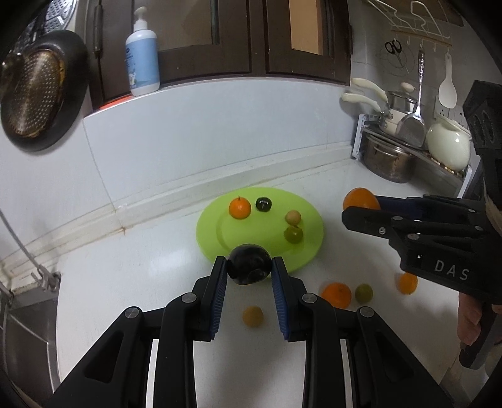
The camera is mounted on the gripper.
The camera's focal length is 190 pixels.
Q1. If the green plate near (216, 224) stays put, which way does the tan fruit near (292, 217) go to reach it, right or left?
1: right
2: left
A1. 2

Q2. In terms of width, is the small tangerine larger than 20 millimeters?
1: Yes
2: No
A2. 1

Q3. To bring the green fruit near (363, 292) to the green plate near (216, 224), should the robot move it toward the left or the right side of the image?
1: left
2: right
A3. 1

